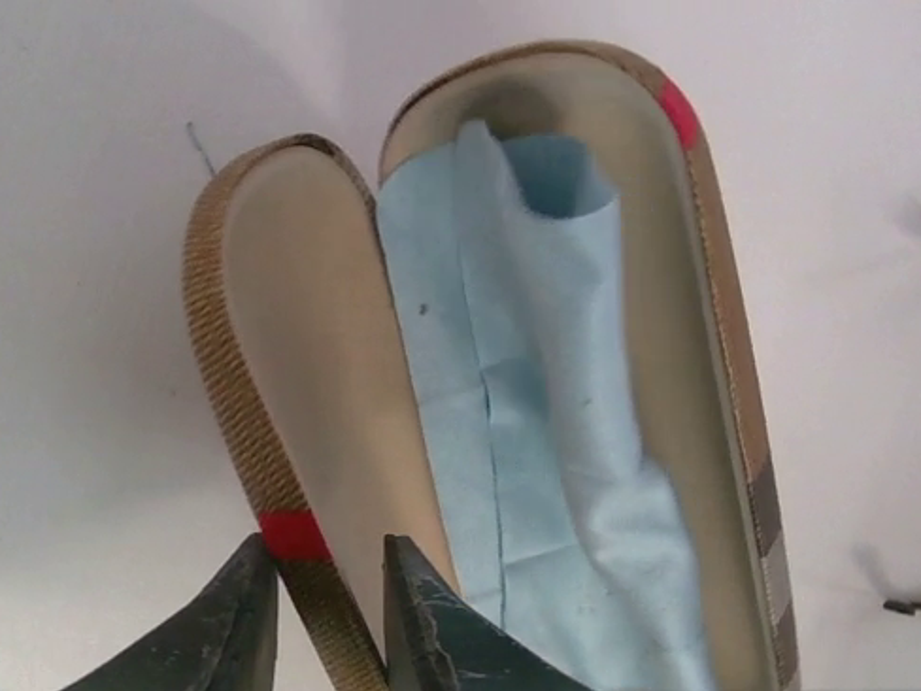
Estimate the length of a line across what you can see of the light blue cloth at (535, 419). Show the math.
True size: about 4.0 cm
Edges: (427, 443), (631, 398)
Size in pixels = sqrt((631 - 427)^2 + (443 - 398)^2) = 209 px
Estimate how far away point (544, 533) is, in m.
0.163
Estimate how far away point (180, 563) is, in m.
0.162
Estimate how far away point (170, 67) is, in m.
0.145
